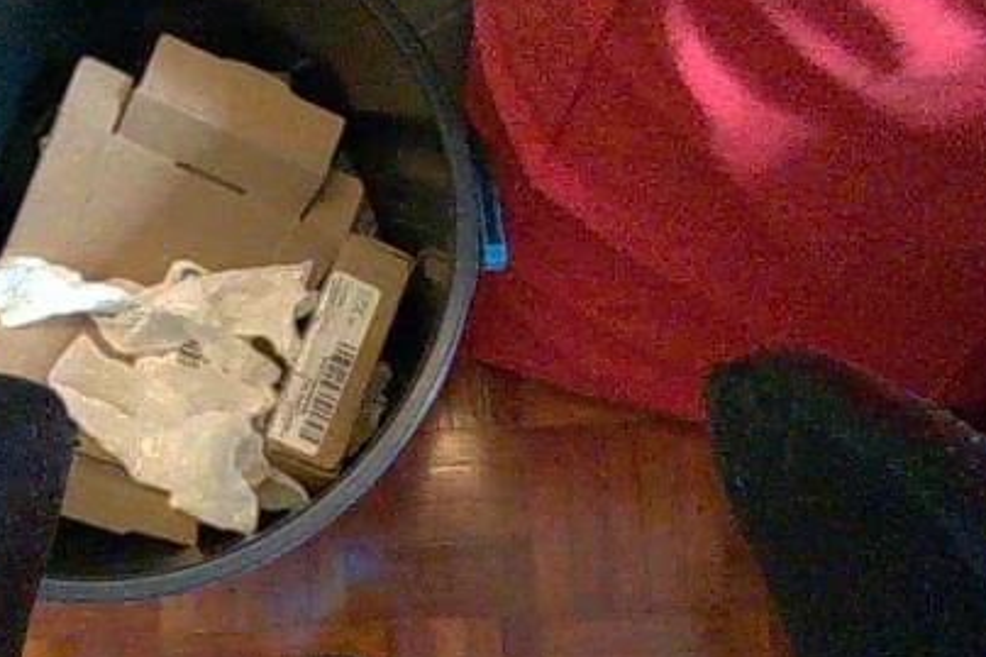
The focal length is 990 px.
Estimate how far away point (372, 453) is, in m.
0.409
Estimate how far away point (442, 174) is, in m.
0.466
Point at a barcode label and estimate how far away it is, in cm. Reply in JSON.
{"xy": [333, 360], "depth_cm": 54.0}
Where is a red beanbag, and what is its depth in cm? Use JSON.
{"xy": [835, 45], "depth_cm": 27.3}
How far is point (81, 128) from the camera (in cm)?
52.7
